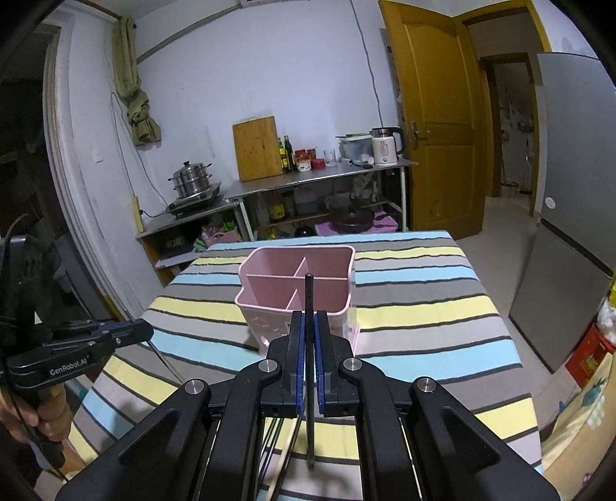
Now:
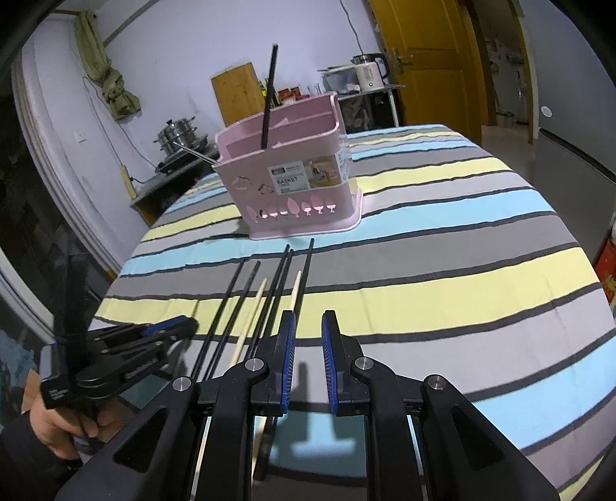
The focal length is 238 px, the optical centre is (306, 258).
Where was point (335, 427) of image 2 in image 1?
out of view
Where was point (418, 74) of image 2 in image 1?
[431, 150]
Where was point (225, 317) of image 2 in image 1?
hidden
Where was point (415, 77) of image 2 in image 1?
[428, 153]
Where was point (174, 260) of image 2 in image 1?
[187, 350]
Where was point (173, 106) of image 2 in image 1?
[191, 144]
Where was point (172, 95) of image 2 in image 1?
[193, 133]
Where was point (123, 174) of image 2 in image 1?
[133, 204]
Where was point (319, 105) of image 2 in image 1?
[336, 256]
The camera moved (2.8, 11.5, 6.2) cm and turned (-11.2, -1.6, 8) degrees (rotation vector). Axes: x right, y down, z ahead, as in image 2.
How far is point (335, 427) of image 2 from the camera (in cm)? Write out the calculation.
In image 1: out of view, so can't triangulate
Estimated depth ≈ 12.3 cm
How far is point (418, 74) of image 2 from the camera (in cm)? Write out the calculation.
In image 1: (431, 150)
Lens distortion: too large to triangulate
Estimated depth ≈ 109.0 cm
